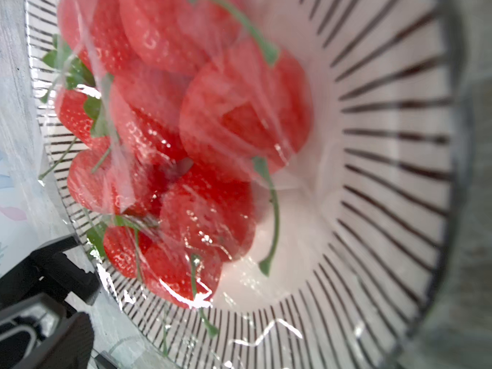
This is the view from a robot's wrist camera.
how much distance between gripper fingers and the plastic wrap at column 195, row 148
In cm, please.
6.4 cm.
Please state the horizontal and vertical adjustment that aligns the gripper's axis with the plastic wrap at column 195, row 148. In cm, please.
Left by 0.7 cm; up by 6.2 cm.
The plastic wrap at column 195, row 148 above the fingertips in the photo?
Yes.
